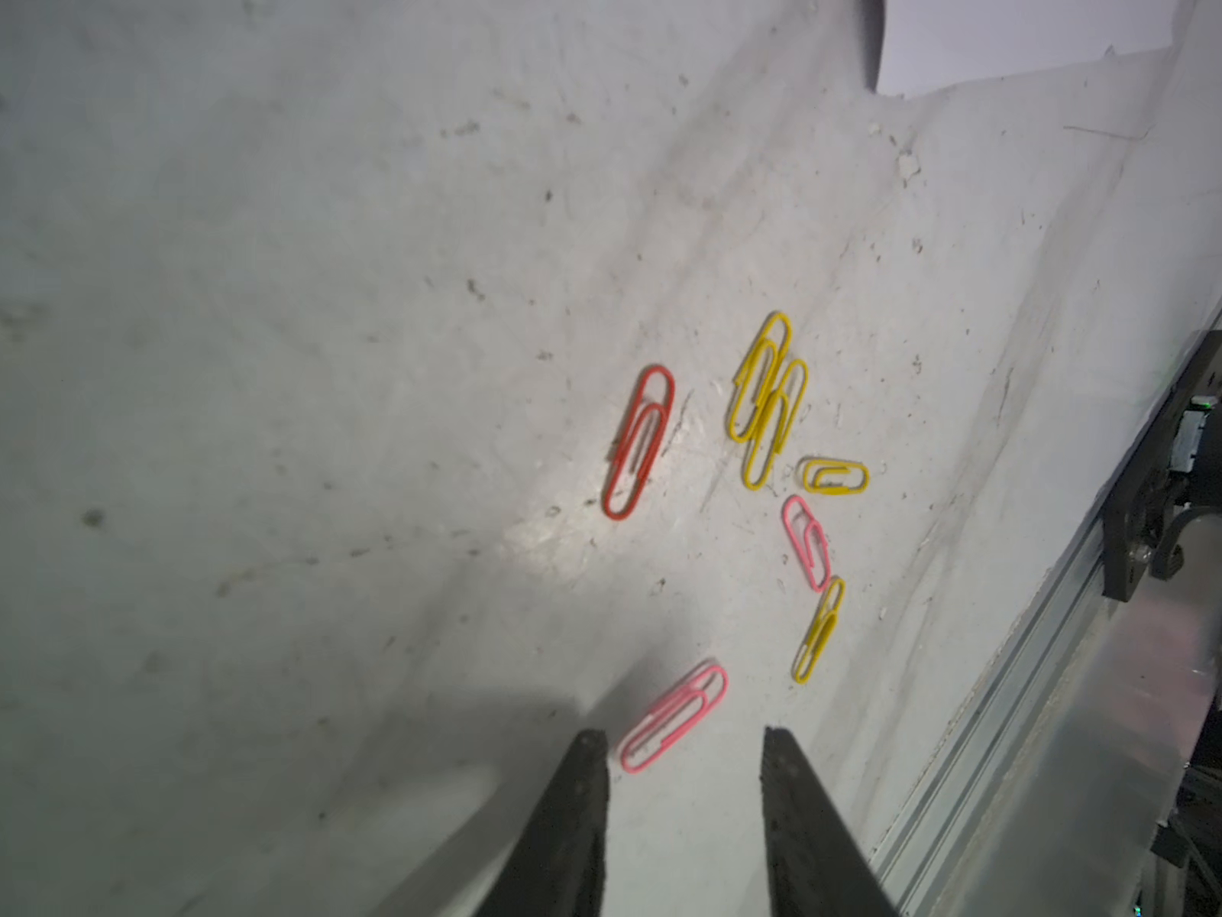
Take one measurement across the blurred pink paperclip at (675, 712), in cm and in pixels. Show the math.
Physical size: about 2.9 cm
Edge pixels: (620, 764), (724, 669)
Apparent size = sqrt((724 - 620)^2 + (764 - 669)^2) = 141 px
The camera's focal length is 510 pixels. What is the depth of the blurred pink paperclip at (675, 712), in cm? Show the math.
Distance = focal length * physical size / apparent size = 510 * 2.9 / 141 = 10.5 cm
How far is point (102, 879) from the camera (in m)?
0.06
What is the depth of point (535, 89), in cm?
7.5
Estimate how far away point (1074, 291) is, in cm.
20.1
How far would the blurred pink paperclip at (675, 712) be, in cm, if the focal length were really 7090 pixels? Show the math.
Distance = focal length * physical size / apparent size = 7090 * 2.9 / 141 = 145.8 cm
